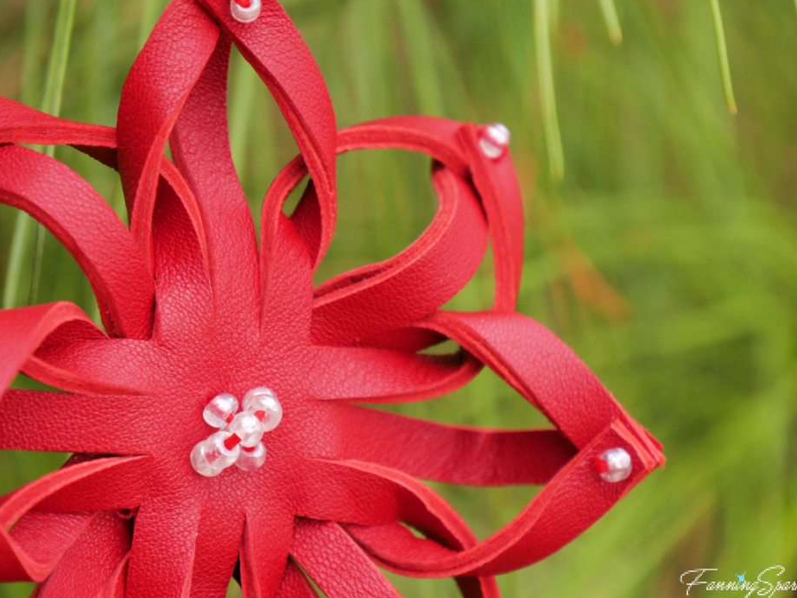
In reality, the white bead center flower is 0.013 m wide.
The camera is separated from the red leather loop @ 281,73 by 0.155 m.
